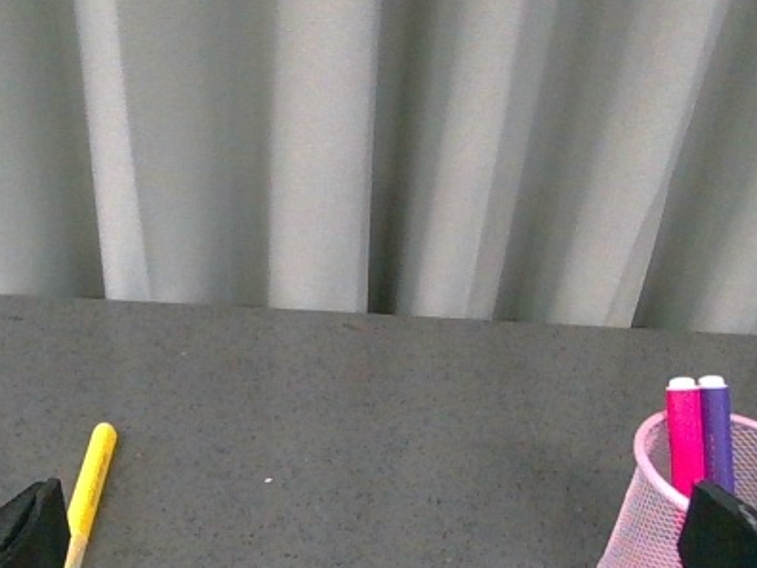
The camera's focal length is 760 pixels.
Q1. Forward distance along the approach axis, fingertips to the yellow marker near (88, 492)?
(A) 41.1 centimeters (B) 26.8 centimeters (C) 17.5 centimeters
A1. (B) 26.8 centimeters

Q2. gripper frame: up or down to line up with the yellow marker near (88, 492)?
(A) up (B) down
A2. (B) down

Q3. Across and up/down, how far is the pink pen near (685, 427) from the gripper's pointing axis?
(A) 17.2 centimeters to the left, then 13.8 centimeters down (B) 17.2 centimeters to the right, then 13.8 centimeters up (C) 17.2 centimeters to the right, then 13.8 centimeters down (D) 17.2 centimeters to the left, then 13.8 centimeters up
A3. (C) 17.2 centimeters to the right, then 13.8 centimeters down

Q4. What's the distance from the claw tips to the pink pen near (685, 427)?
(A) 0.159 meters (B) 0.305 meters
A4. (B) 0.305 meters

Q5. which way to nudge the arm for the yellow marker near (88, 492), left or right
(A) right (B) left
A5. (B) left

